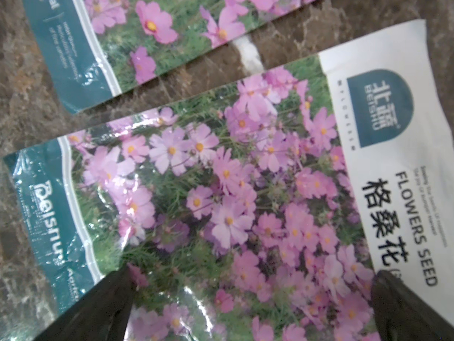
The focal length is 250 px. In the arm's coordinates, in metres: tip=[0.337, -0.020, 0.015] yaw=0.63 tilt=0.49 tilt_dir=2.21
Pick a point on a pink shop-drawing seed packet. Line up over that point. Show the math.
Pink shop-drawing seed packet: at (286, 183)
Going straight down, the gripper lands at: (248, 281)
Offset right in the picture ~ 0.015 m
Offset up in the picture ~ 0.036 m
Picture right, in the arm's axes = (cos(yaw), sin(yaw)) = (cos(0.63), sin(0.63)) = (0.808, 0.589)
Picture up, in the arm's axes = (-sin(yaw), cos(yaw)) = (-0.589, 0.808)
Move = offset right * picture right + offset up * picture up = 0.015 * (0.808, 0.589) + 0.036 * (-0.589, 0.808) = (-0.009, 0.038) m
Goal = tip + move = (0.337, -0.020) + (-0.009, 0.038) = (0.328, 0.018) m
Length of the move = sqrt((-0.009)**2 + 0.038**2) = 0.039 m
Lined up before the move (within 0.02 m)? 0.039 >= 0.02, so no
